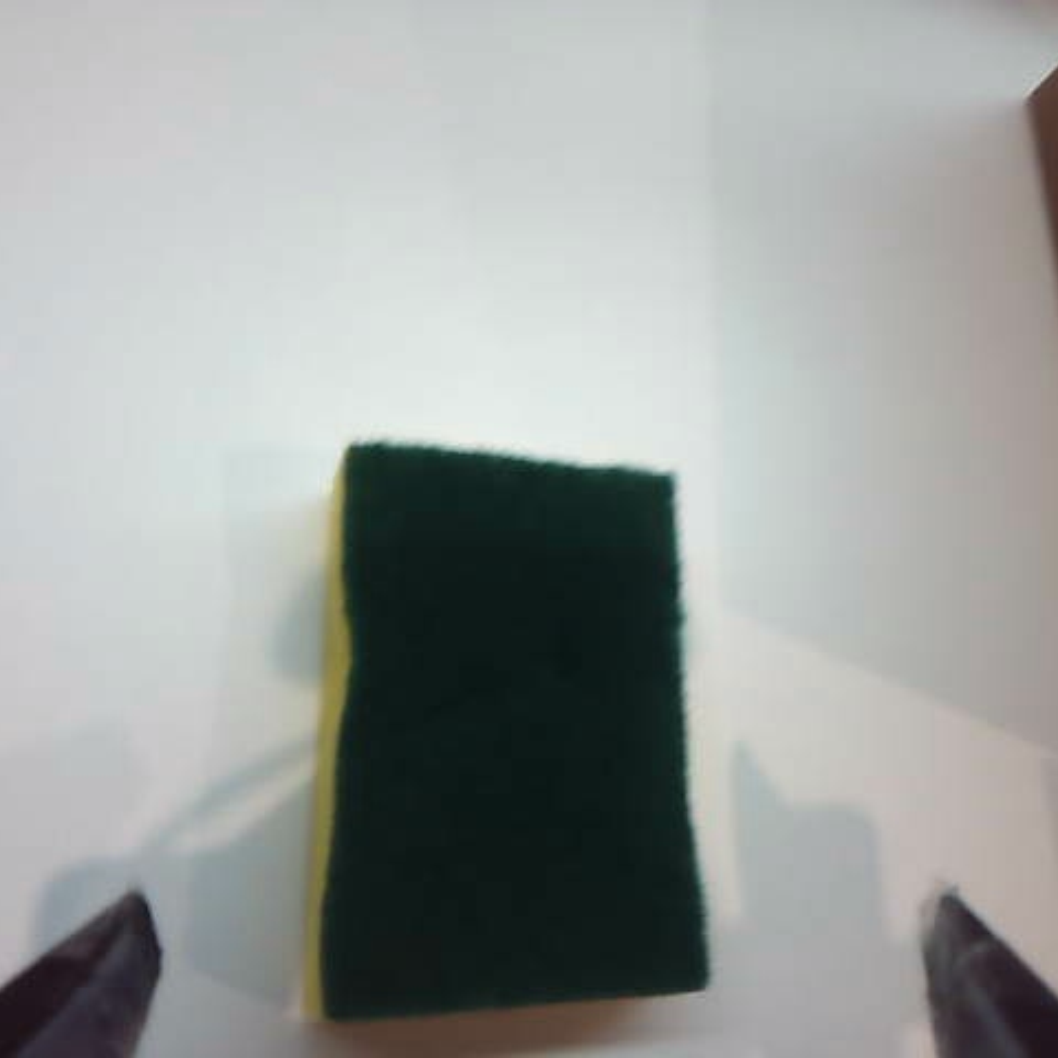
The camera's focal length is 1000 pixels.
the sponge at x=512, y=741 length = 10.1 cm
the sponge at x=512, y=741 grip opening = 7.2 cm
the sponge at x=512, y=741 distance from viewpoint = 18.6 cm
